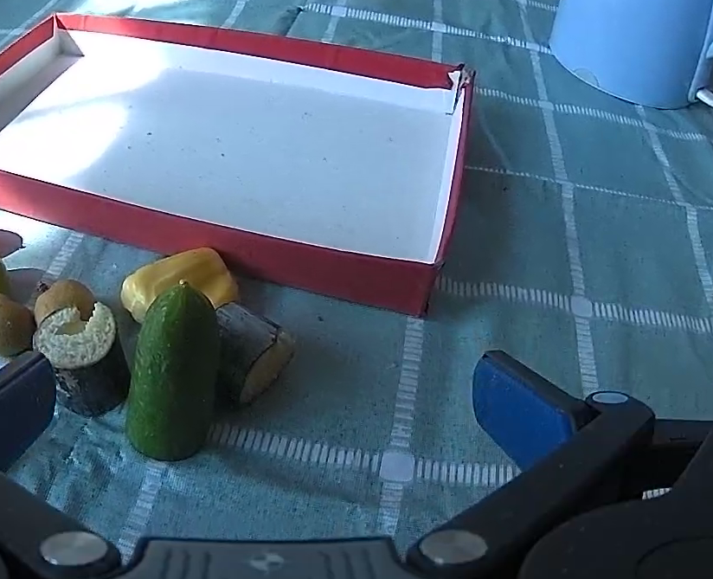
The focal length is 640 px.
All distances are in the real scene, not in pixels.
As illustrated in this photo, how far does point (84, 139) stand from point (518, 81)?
33.3 centimetres

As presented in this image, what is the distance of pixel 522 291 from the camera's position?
1.082ft

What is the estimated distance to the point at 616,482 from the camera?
8.3 cm

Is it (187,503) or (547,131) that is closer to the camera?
(187,503)

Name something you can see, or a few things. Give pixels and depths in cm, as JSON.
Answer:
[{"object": "tray", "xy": [176, 225], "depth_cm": 29.3}, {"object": "checked bench cloth", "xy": [618, 320], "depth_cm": 32.5}]

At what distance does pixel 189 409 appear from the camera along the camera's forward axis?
229 millimetres

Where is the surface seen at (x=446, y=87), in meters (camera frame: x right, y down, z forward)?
(0.062, -0.133, 0.418)

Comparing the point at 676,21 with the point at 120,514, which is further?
the point at 676,21

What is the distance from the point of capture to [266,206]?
349mm

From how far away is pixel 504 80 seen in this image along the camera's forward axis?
0.487 m

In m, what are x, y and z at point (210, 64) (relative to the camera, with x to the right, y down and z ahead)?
(-0.102, -0.159, 0.432)

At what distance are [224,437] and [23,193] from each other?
0.560ft

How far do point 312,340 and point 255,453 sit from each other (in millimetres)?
63

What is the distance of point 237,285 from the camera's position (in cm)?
29.2

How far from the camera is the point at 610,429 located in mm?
87

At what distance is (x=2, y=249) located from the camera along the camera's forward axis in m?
0.304

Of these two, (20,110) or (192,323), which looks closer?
(192,323)

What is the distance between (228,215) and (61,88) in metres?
0.182
